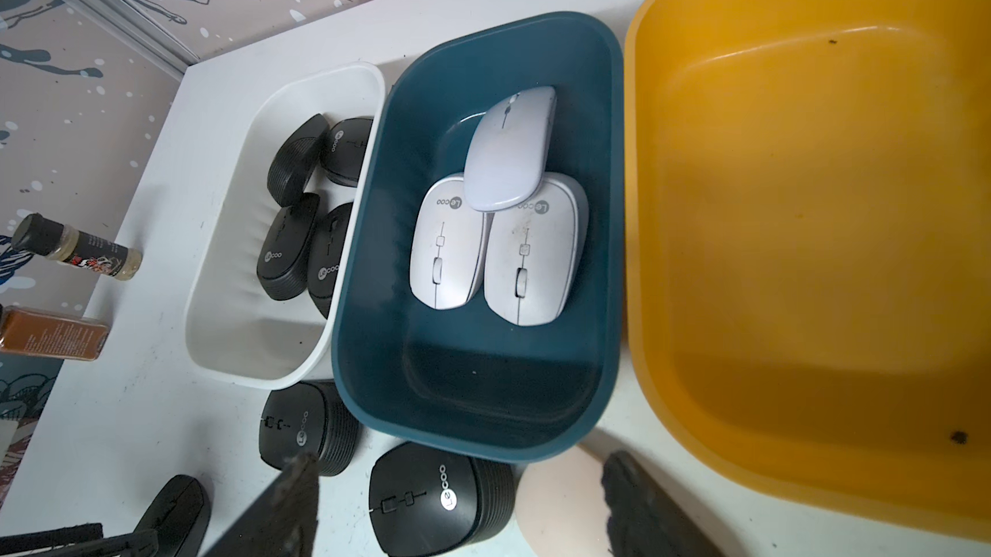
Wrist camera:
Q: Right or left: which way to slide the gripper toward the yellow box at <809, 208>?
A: Right.
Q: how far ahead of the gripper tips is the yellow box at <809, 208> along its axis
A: Roughly 5 inches.
